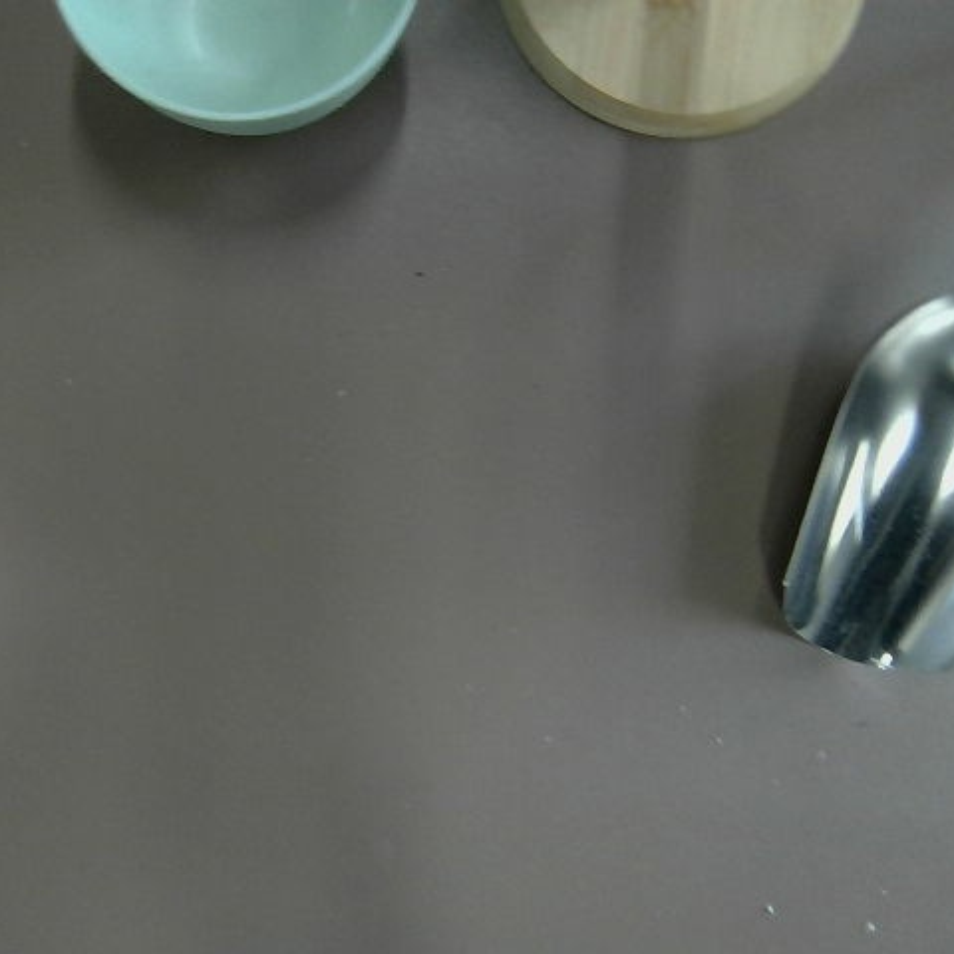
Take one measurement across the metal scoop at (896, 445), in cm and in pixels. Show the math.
Real size ~ 12.9 cm
Edges: (896, 324), (896, 666)
Size in the image = 666 - 324 = 342 px
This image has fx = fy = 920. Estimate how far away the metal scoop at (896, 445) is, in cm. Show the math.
Depth = focal length * real size / size in the image = 920 * 12.9 / 342 = 34.7 cm
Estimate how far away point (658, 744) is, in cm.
36.2
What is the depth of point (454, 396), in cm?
37.0
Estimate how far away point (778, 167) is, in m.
0.372
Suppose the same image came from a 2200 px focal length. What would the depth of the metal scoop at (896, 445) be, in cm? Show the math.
Depth = focal length * real size / size in the image = 2200 * 12.9 / 342 = 83.0 cm
